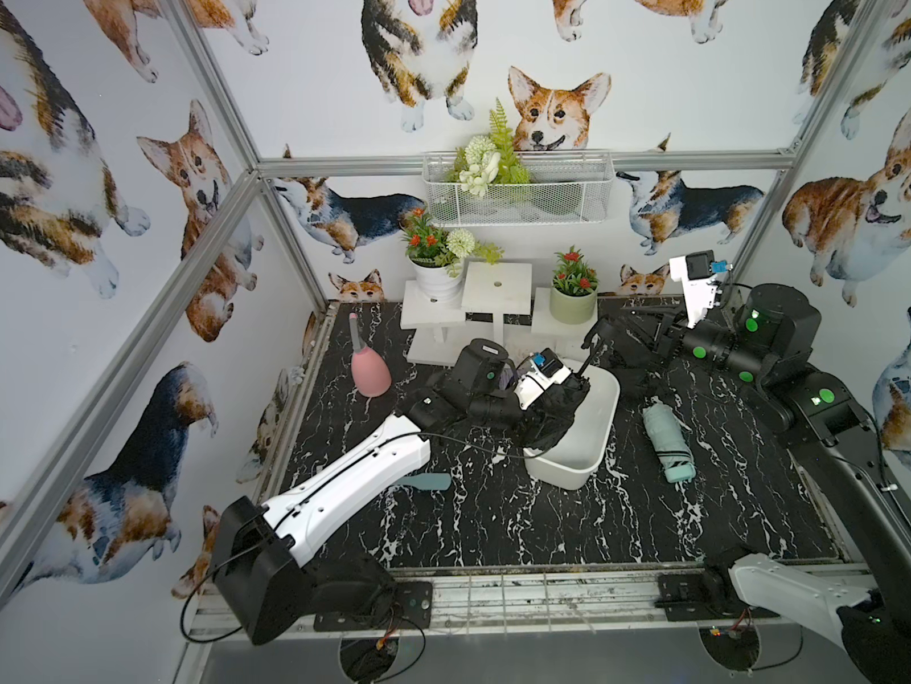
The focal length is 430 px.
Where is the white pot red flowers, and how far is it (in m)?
(435, 260), 0.903 m
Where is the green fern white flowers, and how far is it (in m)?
(483, 162), 0.807 m
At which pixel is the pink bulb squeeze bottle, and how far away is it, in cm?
(372, 377), 99.8 cm
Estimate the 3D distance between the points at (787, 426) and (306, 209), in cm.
106.4
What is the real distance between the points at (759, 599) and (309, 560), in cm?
60.5
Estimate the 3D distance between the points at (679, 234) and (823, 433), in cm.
80.4
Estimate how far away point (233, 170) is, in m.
0.890
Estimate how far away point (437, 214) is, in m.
0.906
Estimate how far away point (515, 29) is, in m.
0.777
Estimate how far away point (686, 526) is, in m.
0.844
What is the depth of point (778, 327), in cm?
45.1
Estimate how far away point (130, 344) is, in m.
0.609
